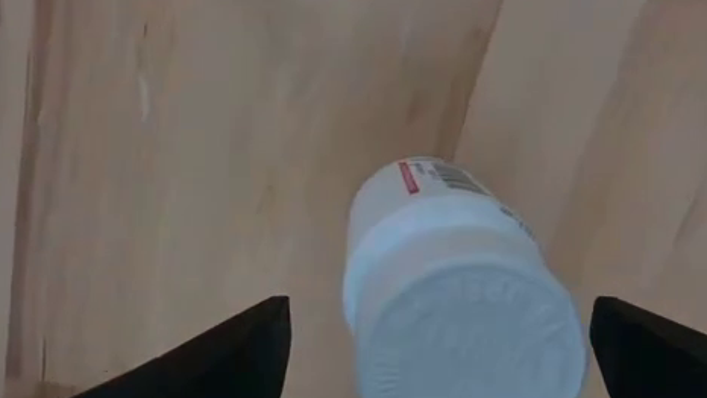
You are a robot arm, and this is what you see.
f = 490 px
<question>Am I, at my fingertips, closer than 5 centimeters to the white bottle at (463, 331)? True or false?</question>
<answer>true</answer>
